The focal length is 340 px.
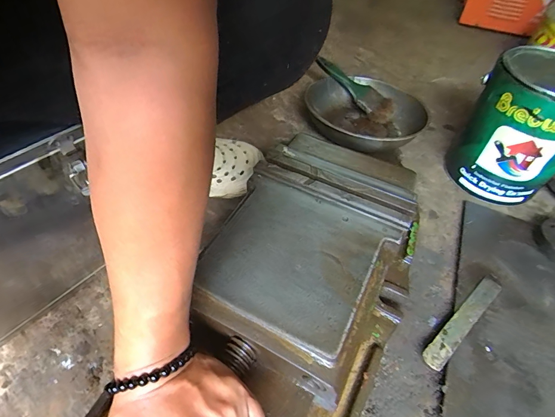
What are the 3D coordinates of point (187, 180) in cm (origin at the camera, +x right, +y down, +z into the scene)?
(-5.1, -1.6, 19.2)

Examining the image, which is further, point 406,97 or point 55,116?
point 406,97

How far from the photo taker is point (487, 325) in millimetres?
447

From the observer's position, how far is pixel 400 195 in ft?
1.400

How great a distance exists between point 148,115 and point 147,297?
0.391 feet

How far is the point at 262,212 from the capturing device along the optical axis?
40.1 cm

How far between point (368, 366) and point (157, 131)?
1.149 ft

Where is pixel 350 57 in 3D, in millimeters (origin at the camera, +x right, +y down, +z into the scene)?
(211, -439, 996)

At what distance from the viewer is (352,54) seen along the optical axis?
3.267 feet

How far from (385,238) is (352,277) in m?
0.067

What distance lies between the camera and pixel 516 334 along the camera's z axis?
0.446 m

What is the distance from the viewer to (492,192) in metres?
0.603

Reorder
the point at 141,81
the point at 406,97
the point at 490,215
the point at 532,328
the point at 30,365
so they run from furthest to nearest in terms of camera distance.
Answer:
the point at 406,97, the point at 490,215, the point at 532,328, the point at 30,365, the point at 141,81

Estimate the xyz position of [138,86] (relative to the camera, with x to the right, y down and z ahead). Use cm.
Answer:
(-6.7, -5.8, 16.4)

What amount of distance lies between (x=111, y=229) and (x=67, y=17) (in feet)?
0.366

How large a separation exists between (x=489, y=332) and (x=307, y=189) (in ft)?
0.986

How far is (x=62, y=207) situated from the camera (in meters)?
0.379

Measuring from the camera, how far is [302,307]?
1.056 ft

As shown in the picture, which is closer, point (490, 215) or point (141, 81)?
point (141, 81)

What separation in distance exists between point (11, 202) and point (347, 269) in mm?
340

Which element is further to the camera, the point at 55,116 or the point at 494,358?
the point at 494,358

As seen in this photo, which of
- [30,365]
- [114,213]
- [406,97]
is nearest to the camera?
[114,213]

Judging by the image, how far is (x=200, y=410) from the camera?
0.784ft
